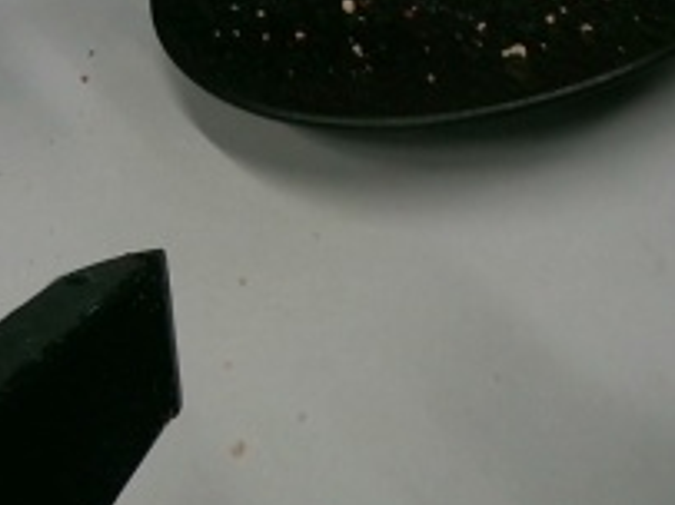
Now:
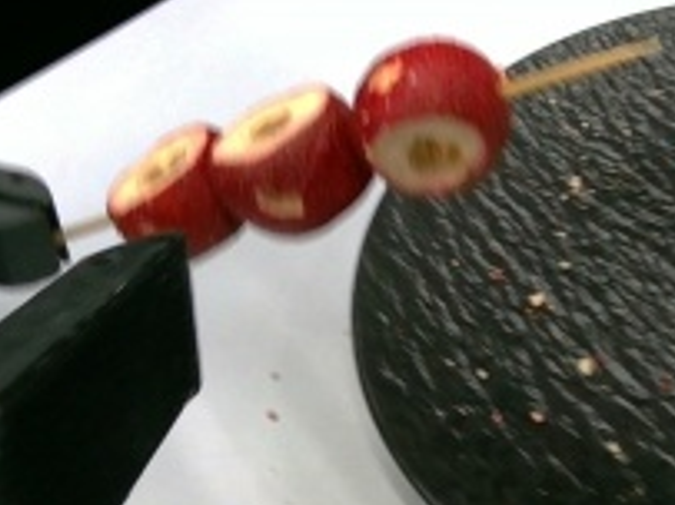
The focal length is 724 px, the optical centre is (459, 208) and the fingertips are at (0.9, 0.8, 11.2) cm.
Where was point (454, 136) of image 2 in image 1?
out of view
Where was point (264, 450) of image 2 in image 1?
[73, 101]
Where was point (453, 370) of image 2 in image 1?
[236, 12]
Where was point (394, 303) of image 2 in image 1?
out of view
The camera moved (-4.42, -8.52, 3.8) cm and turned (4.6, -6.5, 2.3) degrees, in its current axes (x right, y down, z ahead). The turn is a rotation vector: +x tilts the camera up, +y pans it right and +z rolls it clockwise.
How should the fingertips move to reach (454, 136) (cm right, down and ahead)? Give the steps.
In image 1: out of view, so can't triangulate
Depth ≈ 13.6 cm
Right of the camera = (x - centre x) * depth / focal length = (454 - 459) * 13.6 / 724 = -0.1 cm
Down from the camera = (y - centre y) * depth / focal length = (136 - 208) * 13.6 / 724 = -1.4 cm
Offset = (right, down, depth) - fingertips = (-0.1, -1.4, 13.6) - (0.9, 0.8, 11.2) = (-1.0, -2.2, 2.4) cm
Is that point where the fingertips would close? no
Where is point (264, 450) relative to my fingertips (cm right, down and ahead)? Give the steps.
In image 1: (73, 101)
Lens distortion: small
With the camera's turn undone = (73, 101) rotated by (-4.6, 6.5, -2.3) degrees = (173, 177)
Parallax in y = 177 - 450 = -273 px
Pixels from centre = 177 - 208 = -31 px
Depth = (focal length * move down - pixels from centre * move ahead) / parallax = (724 * (-8.52) - (-31) * 3.8) / (-273) = (-6168.48 - (-117.8)) / (-273) = -6050.68 / (-273) = 22.2 cm
Right of the camera = (x - centre x) * depth / focal length = (264 - 459) * 22.2 / 724 = -6.0 cm
Down from the camera = (y - centre y) * depth / focal length = (450 - 208) * 22.2 / 724 = 7.4 cm
Offset = (right, down, depth) - fingertips = (-6.0, 7.4, 22.2) - (0.9, 0.8, 11.2) = (-6.9, 6.6, 11.0) cm
Is that point where the fingertips would close? no
